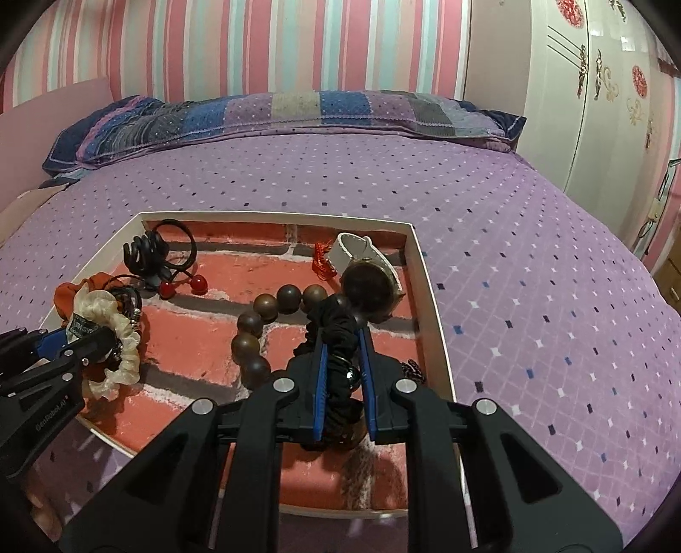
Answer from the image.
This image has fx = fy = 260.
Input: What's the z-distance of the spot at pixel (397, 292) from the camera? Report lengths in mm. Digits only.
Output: 185
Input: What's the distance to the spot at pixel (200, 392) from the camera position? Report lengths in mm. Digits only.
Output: 142
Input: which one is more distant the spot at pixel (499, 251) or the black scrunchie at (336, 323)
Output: spot at pixel (499, 251)
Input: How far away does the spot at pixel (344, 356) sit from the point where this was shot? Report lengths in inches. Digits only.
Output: 4.3
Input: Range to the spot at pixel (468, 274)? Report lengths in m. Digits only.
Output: 0.245
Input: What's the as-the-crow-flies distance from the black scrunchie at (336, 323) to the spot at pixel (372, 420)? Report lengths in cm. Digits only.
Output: 6.2
